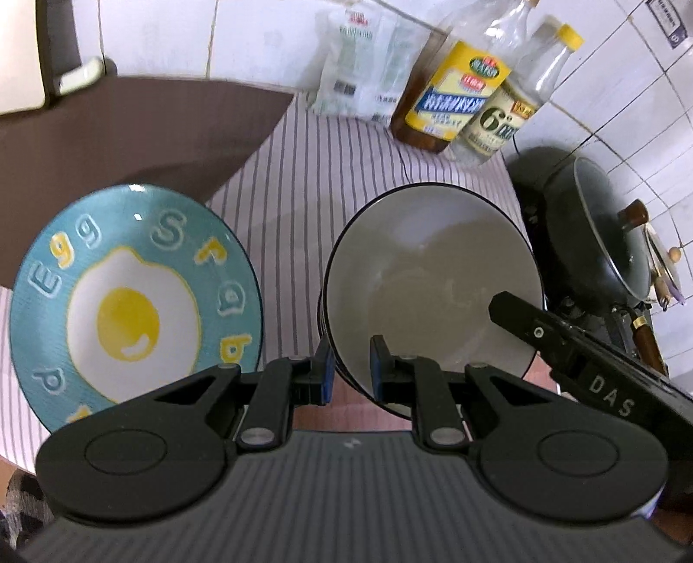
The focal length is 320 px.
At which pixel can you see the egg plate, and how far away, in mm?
(130,299), 188 mm

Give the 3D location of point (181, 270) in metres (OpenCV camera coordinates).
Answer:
(-0.120, 0.002, 0.209)

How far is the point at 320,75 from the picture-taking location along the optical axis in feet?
1.13

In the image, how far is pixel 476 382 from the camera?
0.267 feet

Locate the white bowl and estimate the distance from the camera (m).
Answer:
(429, 286), 0.188 m

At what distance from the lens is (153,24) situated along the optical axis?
23.1 cm

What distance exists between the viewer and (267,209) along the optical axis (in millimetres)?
280

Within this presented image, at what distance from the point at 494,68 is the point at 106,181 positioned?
0.40 meters

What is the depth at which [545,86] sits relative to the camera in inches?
11.49

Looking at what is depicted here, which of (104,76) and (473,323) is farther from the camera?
(104,76)

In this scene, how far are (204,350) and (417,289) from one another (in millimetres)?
144

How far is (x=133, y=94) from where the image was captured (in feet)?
0.89

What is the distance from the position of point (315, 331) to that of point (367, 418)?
0.08 m

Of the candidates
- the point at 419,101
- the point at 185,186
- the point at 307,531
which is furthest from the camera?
the point at 419,101

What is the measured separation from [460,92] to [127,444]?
1.251 feet

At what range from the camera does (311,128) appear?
33.6 centimetres

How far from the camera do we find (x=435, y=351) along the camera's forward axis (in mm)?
181

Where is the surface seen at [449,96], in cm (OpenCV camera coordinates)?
(11.0, -19.0, 30.9)

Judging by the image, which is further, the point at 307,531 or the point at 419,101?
the point at 419,101
